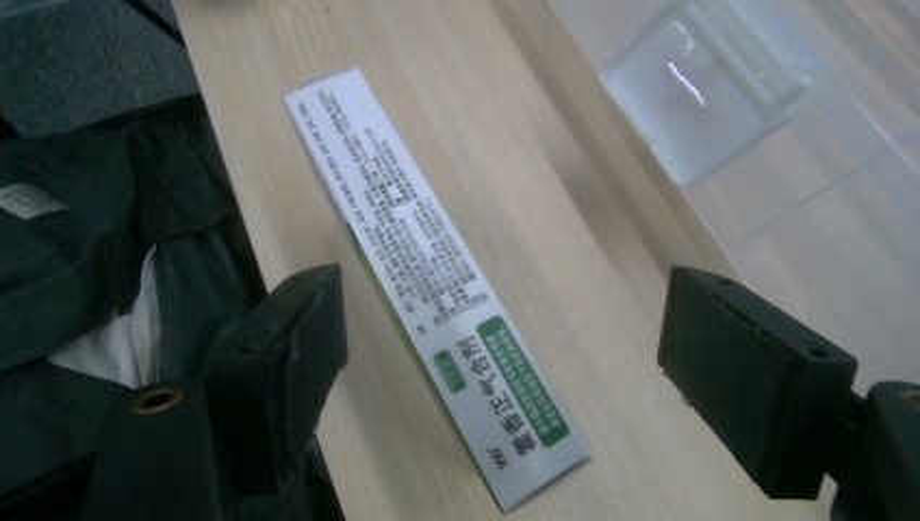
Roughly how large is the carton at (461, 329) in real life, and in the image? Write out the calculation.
True size: about 13.6 cm
Edge pixels: (322, 78), (547, 482)
Size in pixels = sqrt((547 - 322)^2 + (482 - 78)^2) = 462 px
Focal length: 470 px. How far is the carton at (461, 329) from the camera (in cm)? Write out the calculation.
Distance from the camera = focal length * true size / size in pixels = 470 * 13.6 / 462 = 13.8 cm
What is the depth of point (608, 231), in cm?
24.3
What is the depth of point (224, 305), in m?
0.32
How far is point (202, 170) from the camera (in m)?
0.35
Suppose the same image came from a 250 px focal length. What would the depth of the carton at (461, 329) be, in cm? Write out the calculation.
Distance from the camera = focal length * true size / size in pixels = 250 * 13.6 / 462 = 7.4 cm
